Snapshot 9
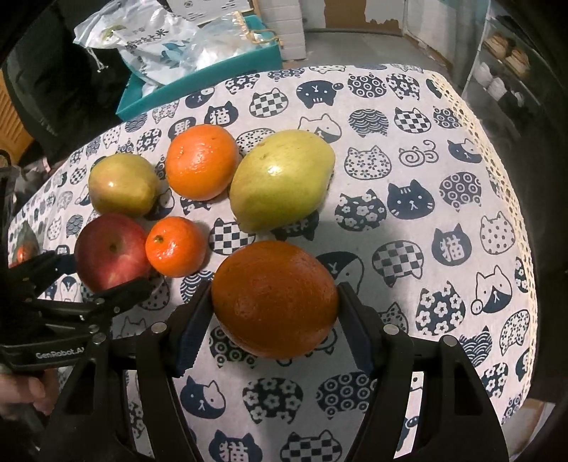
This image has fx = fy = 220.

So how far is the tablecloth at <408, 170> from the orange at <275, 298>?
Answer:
Best guess: 16 centimeters.
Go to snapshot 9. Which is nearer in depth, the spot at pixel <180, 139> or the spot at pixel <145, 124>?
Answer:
The spot at pixel <180, 139>, I think.
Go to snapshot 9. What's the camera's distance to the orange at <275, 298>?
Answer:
9 centimeters from the camera.
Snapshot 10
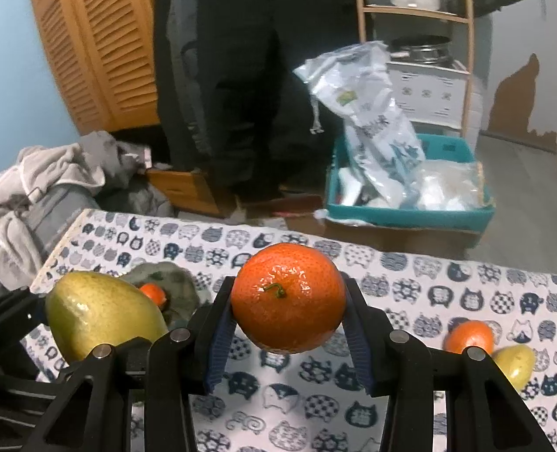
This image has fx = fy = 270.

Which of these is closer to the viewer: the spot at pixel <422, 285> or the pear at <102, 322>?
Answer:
It's the pear at <102, 322>.
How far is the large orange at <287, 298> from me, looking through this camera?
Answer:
Approximately 9 centimeters.
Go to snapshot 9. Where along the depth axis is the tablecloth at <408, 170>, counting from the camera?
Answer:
I'd say 16 centimeters.
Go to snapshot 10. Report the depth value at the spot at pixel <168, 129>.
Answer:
The depth is 68 centimeters.
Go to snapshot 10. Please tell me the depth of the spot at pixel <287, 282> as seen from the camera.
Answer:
9 centimeters or so.
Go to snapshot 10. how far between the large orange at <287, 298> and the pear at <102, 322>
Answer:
Approximately 9 centimeters.
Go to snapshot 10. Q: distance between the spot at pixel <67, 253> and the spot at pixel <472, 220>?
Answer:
roughly 92 centimeters
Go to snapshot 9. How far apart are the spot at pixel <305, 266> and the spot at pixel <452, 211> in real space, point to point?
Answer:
Looks like 14 centimeters.
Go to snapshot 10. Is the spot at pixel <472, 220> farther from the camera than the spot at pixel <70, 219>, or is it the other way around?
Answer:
That would be the spot at pixel <70, 219>.
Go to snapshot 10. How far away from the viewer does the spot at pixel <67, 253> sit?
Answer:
The camera is 52 centimeters from the spot at pixel <67, 253>.
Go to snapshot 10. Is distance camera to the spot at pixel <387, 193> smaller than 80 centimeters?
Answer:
yes
